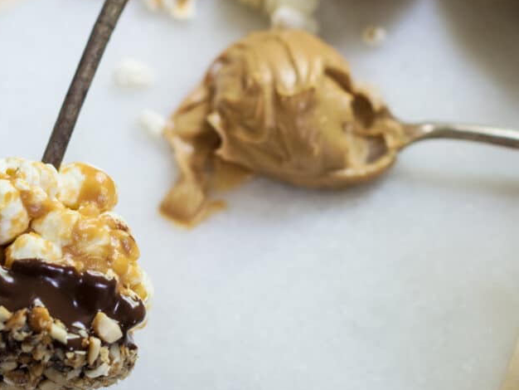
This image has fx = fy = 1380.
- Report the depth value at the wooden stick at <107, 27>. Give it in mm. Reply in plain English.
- Looks like 381 millimetres.
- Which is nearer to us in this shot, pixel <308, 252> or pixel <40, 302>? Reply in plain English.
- Pixel <40, 302>, by the look of it.
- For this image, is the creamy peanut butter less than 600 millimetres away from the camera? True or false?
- true
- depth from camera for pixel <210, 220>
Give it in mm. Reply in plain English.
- About 415 millimetres.
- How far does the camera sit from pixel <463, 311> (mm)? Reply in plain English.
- Around 400 millimetres.
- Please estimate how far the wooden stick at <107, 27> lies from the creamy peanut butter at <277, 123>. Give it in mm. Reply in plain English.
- About 63 millimetres apart.
